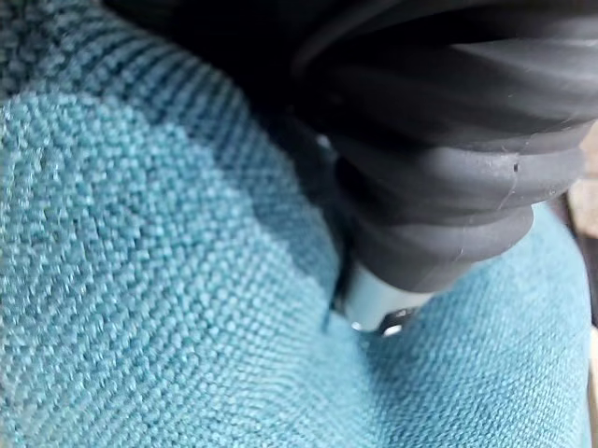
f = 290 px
the spot at (142, 273) camera depth: 6 centimeters
depth to the spot at (410, 199): 6 centimeters
farther from viewpoint the spot at (171, 431) vs the spot at (539, 47): the spot at (171, 431)
depth at the spot at (582, 162): 6 centimeters
which farther the spot at (401, 413) or the spot at (120, 105): the spot at (401, 413)
the spot at (410, 199) distance from the spot at (171, 431): 7 centimeters
Euclidean the spot at (582, 162)–the spot at (539, 47): 3 centimeters
the spot at (142, 273) to the spot at (401, 413) straight line: 8 centimeters
